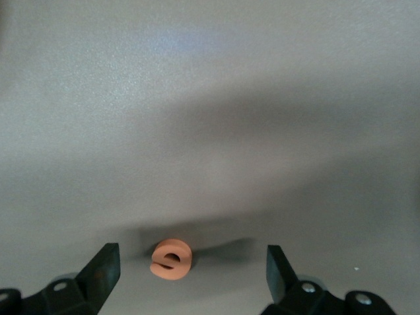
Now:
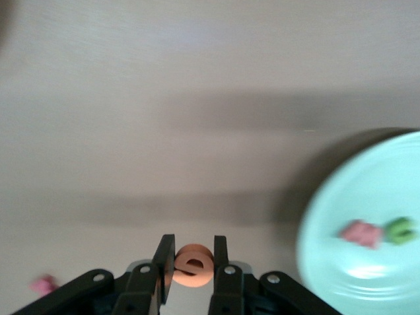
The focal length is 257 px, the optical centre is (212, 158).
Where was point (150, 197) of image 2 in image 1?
[238, 211]
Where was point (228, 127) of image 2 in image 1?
[338, 77]
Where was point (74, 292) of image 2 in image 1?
on the gripper
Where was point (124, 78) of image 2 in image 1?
[171, 41]
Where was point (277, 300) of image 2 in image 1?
on the gripper
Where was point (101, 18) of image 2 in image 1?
out of view
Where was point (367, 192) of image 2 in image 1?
out of view
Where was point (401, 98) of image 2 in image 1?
out of view
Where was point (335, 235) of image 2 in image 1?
out of view
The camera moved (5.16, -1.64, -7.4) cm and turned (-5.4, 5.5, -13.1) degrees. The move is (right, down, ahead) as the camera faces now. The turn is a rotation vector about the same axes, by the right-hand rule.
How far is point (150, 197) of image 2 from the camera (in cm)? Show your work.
Same point in image 1: (238, 211)
Lens distortion: small
Without the rotation = (238, 211) rotated by (5.4, -5.5, 13.1) degrees = (204, 188)
Disparity in x = 204 − 150 = 54 px
Pixels from centre = 204 − 212 = -8 px
Depth = (focal length × move right − pixels from centre × move ahead) / disparity = (257 × 5.16 − (-8) × (-7.4)) / 54 = (1326.12 − 59.2) / 54 = 1266.92 / 54 = 23.5 cm
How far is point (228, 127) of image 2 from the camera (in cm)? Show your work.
Same point in image 1: (338, 77)
Lens distortion: small
Without the rotation = (338, 77) rotated by (5.4, -5.5, 13.1) degrees = (329, 82)
Disparity in x = 329 − 228 = 101 px
Pixels from centre = 329 − 212 = 117 px
Depth = (focal length × move right − pixels from centre × move ahead) / disparity = (257 × 5.16 − 117 × (-7.4)) / 101 = (1326.12 − (-865.8)) / 101 = 2191.92 / 101 = 21.7 cm
